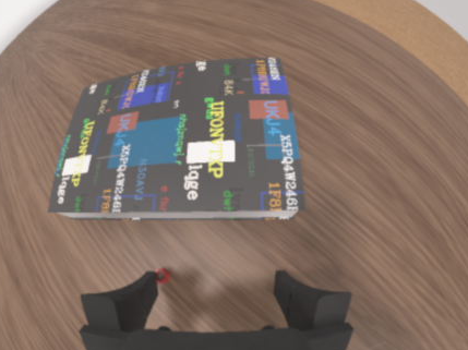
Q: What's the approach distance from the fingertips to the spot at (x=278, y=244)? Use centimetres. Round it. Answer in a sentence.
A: The along-axis distance from the fingertips to the spot at (x=278, y=244) works out to 1 centimeter.
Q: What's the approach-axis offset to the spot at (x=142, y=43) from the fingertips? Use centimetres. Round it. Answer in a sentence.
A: The forward distance from the fingertips along the gripper's pointing direction to the spot at (x=142, y=43) is 11 centimeters.
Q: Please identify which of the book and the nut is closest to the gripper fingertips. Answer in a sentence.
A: Checking the book against the nut, the one nearer my gripper is the nut.
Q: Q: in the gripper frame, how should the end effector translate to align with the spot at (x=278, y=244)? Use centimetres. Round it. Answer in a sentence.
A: The in-plane displacement between the gripper axis and the spot at (x=278, y=244) amounts to 4 centimeters to the right and 2 centimeters up.
